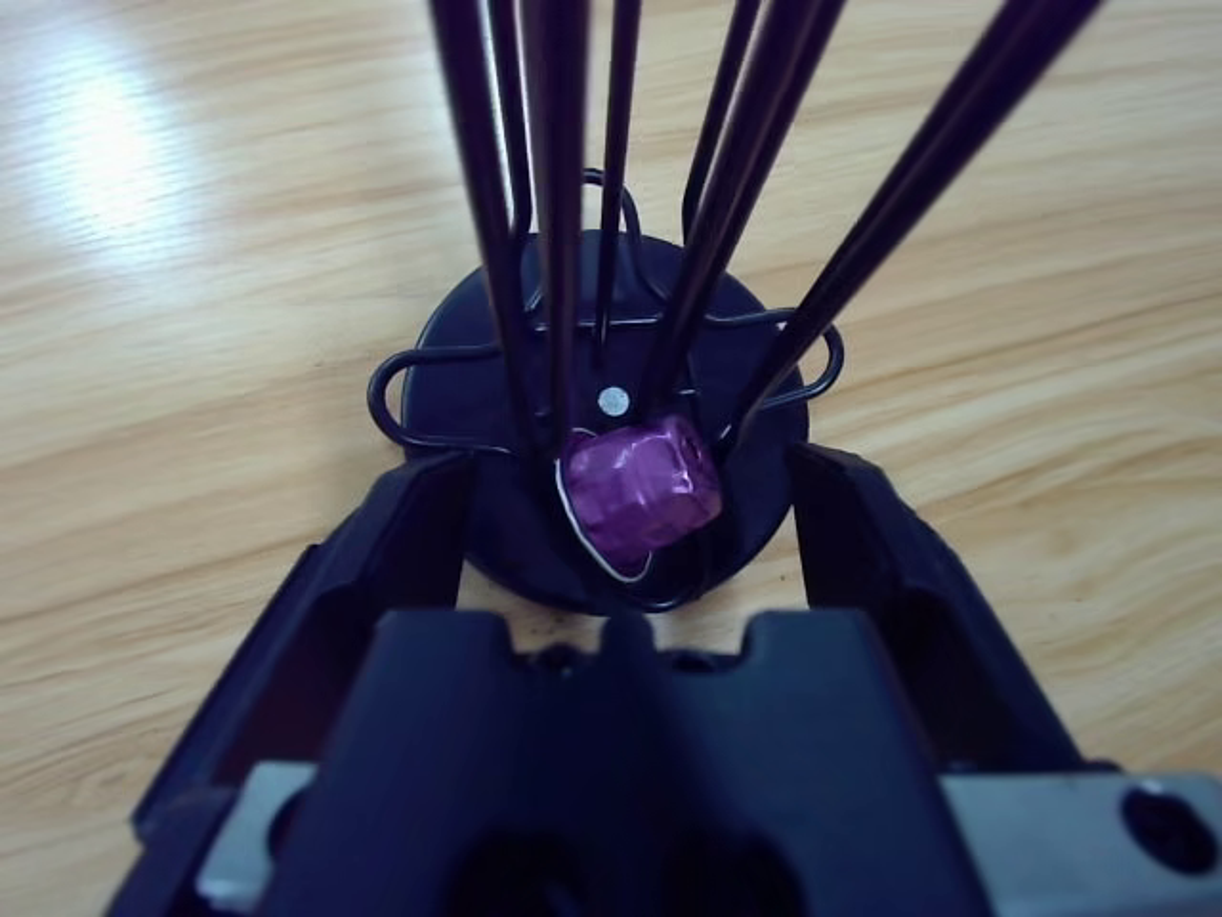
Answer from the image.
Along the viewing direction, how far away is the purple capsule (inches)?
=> 4.5
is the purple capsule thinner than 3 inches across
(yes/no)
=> Yes
